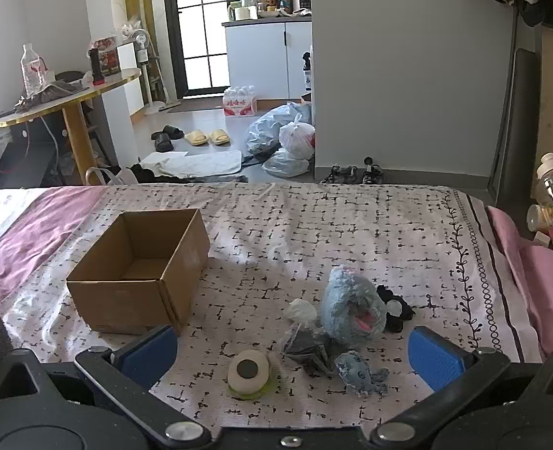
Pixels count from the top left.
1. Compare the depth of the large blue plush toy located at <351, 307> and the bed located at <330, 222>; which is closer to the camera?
large blue plush toy
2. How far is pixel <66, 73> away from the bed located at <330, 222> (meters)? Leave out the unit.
1.729
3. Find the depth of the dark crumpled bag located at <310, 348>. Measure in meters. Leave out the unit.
0.398
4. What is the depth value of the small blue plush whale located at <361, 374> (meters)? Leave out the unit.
0.376
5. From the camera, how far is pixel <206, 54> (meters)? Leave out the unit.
3.174
